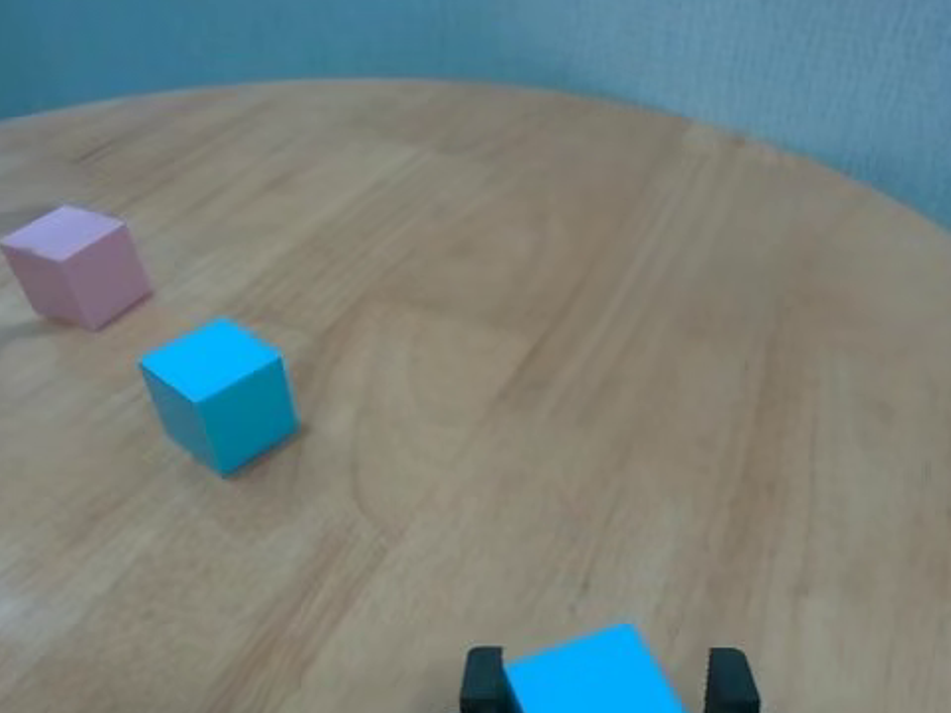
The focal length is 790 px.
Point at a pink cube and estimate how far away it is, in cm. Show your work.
Pixel: (72, 258)
Opposite edges: (50, 212), (109, 322)
Apparent size = √((109 - 50)² + (322 - 212)²) = 125 px
Actual size ≈ 4.4 cm
Distance = focal length · actual size / apparent size = 790 · 4.4 / 125 = 27.8 cm
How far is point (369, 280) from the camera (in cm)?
32.1
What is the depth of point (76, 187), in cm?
36.9
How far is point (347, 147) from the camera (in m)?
0.410
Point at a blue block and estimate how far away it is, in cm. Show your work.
Pixel: (218, 381)
Opposite edges: (192, 331), (255, 456)
Apparent size = √((255 - 192)² + (456 - 331)²) = 140 px
Actual size ≈ 4.3 cm
Distance = focal length · actual size / apparent size = 790 · 4.3 / 140 = 24.3 cm
